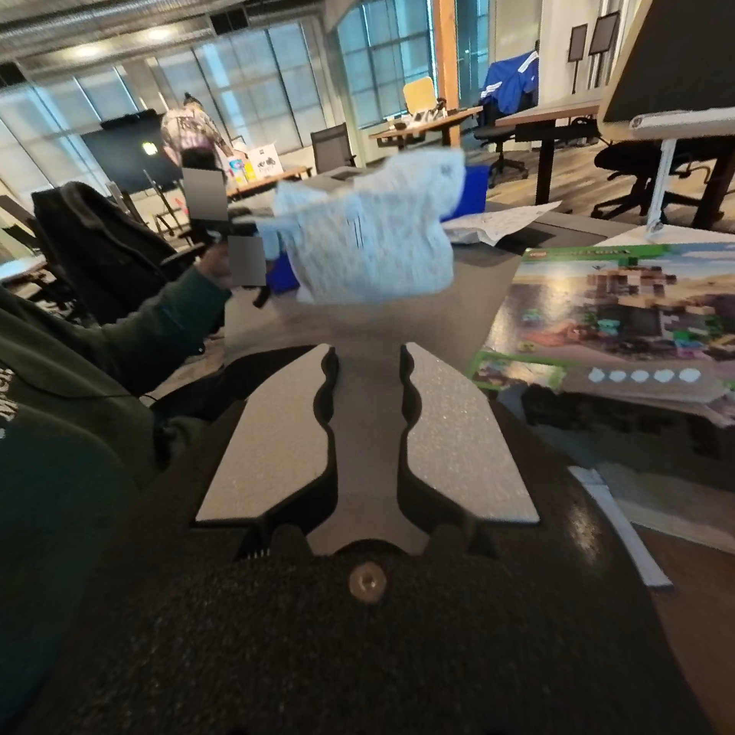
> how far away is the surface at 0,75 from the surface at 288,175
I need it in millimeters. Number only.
5809
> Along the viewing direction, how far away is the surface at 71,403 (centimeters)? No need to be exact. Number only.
28
